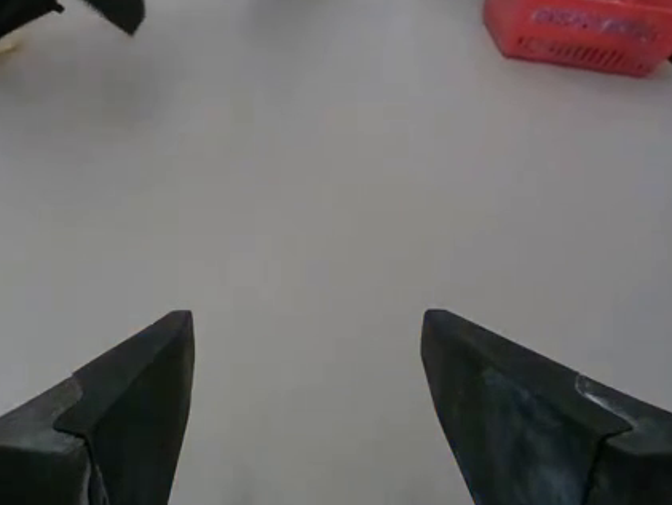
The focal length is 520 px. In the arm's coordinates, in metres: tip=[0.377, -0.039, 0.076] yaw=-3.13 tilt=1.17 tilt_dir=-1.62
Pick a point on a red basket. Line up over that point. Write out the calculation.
Red basket: at (615, 31)
Where the gripper would land: (255, 494)
Gap right in the image ≈ 0.271 m
Gap up in the image ≈ 0.337 m
Image right, in the arm's axes = (cos(yaw), sin(yaw)) = (cos(-3.13), sin(-3.13)) = (-1.000, -0.012)
Image up, in the arm's axes = (-sin(yaw), cos(yaw)) = (0.012, -1.000)
Move = gap right · image right + gap up · image up = 0.271 · (-1.000, -0.012) + 0.337 · (0.012, -1.000) = (-0.267, -0.340) m
Goal = tip + move = (0.377, -0.039) + (-0.267, -0.340) = (0.110, -0.379) m
Distance to move = √((-0.267)² + (-0.340)²) = 0.432 m
Lined up already (within 0.02 m)? 0.432 ≥ 0.02, so no
